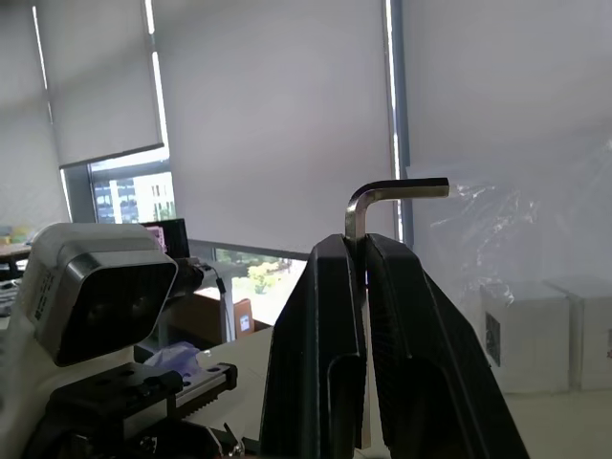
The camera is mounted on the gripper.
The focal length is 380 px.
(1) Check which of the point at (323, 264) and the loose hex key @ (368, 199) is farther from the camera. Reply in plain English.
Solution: Between the point at (323, 264) and the loose hex key @ (368, 199), the more distant from the lens is the loose hex key @ (368, 199).
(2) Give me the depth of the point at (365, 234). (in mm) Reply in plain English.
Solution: Along the camera's viewing axis, the point at (365, 234) is 97 millimeters out.
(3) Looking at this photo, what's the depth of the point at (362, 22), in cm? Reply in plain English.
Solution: The distance from the camera to the point at (362, 22) is 83.7 centimeters.
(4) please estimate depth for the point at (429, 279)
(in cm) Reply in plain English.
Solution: The depth of the point at (429, 279) is 7.1 centimeters.
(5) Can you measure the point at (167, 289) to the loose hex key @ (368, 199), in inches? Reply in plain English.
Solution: The point at (167, 289) and the loose hex key @ (368, 199) sit about 4.0 inches from each other.
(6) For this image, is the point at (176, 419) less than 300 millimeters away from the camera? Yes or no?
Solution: Yes
